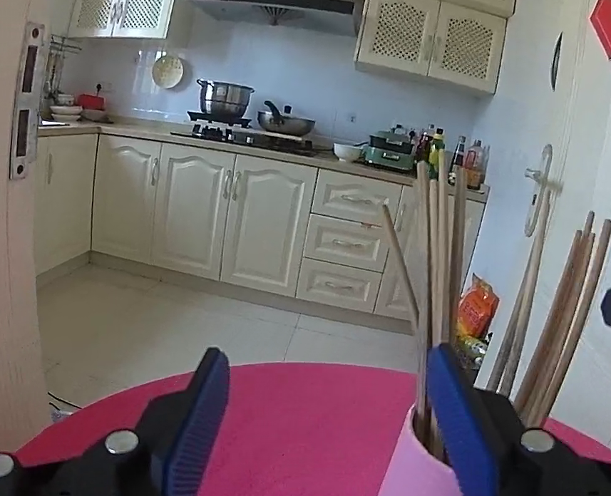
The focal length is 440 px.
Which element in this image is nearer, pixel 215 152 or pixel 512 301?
pixel 512 301

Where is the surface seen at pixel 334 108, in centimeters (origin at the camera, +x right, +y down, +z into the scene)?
(16.0, -80.1, 244.4)

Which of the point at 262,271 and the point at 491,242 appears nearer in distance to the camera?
the point at 491,242

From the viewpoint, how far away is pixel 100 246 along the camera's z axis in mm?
2361

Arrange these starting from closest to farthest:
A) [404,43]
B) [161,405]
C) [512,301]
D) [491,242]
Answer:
[161,405] < [512,301] < [491,242] < [404,43]

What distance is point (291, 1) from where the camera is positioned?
6.576 feet

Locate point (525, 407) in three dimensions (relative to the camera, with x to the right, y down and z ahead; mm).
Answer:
(124, 91, 215)

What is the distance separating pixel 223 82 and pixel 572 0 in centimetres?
181.6

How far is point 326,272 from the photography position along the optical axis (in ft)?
7.204

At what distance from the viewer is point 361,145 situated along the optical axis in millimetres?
2442

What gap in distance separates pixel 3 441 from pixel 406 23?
234.2 cm

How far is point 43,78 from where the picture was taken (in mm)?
334

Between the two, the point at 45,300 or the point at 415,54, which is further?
the point at 415,54

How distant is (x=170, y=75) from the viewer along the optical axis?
2540 mm

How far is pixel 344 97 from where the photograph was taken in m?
2.416

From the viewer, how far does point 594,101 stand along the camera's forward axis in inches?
30.81

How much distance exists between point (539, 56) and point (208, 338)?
6.039 ft

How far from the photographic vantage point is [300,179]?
2094 millimetres

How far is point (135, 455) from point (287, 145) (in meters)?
2.244

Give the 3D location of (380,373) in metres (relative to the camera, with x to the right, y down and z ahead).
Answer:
(0.080, 0.136, 0.459)

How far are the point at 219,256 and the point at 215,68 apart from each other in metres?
1.167

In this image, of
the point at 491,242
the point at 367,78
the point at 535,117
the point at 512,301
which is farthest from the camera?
the point at 367,78

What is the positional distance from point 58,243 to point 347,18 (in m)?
1.878
